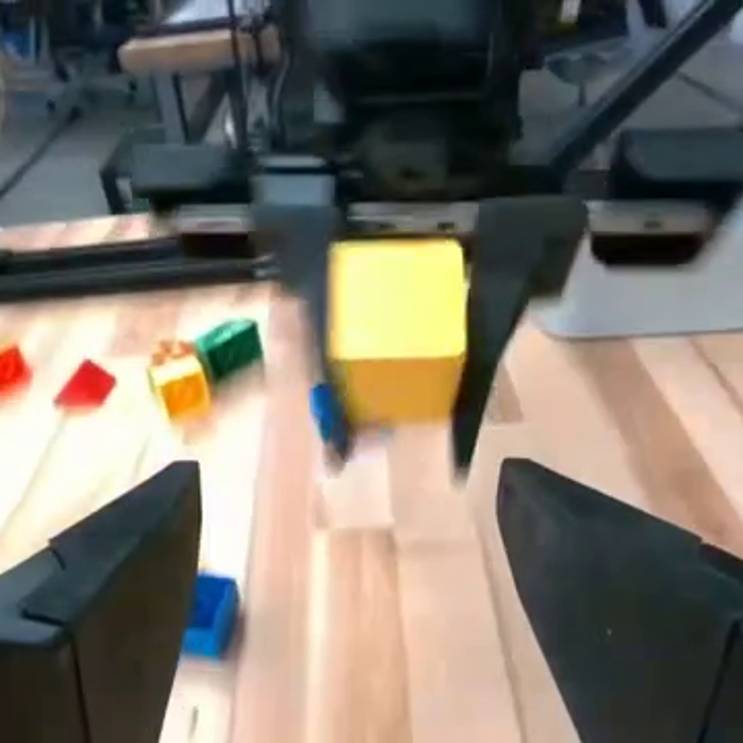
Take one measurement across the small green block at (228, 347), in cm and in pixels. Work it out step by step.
Actual span ~ 4.4 cm
Edges: (204, 360), (256, 334)
Span in the image = sqrt((256 - 204)**2 + (360 - 334)**2) = 58 px
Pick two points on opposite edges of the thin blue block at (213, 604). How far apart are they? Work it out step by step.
Actual span ~ 3.6 cm
Edges: (203, 655), (220, 576)
Span in the image = sqrt((220 - 203)**2 + (655 - 576)**2) = 81 px
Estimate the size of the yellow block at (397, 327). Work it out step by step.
Actual span ~ 4.8 cm
Edges: (397, 240), (397, 420)
Span in the image = 420 - 240 = 180 px
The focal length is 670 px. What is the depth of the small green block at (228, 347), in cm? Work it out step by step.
Depth = focal length * actual span / span in the image = 670 * 4.4 / 58 = 50.8 cm
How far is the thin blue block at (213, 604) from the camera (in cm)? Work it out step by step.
Depth = focal length * actual span / span in the image = 670 * 3.6 / 81 = 29.8 cm
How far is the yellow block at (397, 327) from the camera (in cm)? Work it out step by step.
Depth = focal length * actual span / span in the image = 670 * 4.8 / 180 = 17.9 cm
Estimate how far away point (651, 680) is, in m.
0.069
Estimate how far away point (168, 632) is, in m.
0.087
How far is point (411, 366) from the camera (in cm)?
16.6
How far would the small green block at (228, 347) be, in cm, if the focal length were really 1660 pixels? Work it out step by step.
Depth = focal length * actual span / span in the image = 1660 * 4.4 / 58 = 125.9 cm
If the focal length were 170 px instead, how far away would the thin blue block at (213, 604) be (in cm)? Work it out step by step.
Depth = focal length * actual span / span in the image = 170 * 3.6 / 81 = 7.6 cm
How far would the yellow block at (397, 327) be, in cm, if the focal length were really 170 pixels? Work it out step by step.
Depth = focal length * actual span / span in the image = 170 * 4.8 / 180 = 4.5 cm
